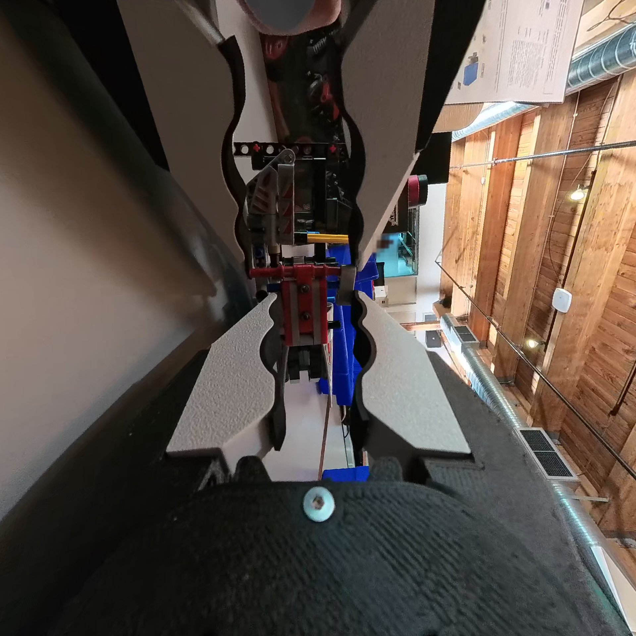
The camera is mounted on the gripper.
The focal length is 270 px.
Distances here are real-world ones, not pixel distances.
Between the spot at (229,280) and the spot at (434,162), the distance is 164 cm.
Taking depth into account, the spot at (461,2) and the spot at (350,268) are 9 cm apart.
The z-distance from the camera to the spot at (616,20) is 204 cm.
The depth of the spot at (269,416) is 7 cm.
